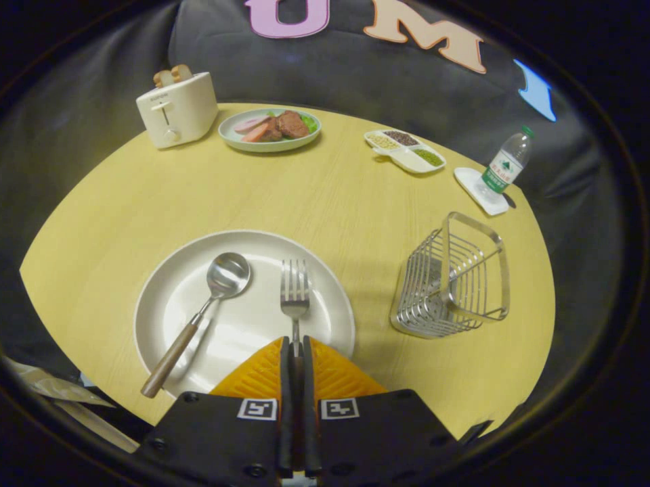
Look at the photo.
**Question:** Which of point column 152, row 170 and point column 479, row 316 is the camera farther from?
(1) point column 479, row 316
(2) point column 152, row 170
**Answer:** (2) point column 152, row 170

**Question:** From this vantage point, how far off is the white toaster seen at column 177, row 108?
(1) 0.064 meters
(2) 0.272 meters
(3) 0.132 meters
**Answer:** (2) 0.272 meters

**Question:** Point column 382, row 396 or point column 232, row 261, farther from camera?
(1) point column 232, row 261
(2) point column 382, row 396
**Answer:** (1) point column 232, row 261

